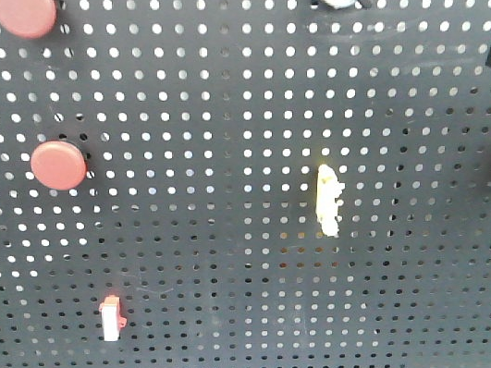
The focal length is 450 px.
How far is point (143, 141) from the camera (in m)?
0.356
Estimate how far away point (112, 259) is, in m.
0.404
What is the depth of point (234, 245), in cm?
40.5
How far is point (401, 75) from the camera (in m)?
0.344
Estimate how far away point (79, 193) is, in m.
0.374
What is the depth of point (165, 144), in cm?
35.8
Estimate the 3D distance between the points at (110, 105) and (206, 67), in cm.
7.9
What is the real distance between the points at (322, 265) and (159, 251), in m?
0.147
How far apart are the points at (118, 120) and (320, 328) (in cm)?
27.1
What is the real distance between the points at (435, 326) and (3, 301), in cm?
41.4
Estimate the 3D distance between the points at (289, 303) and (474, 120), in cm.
22.6
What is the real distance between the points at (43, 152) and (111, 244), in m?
0.100
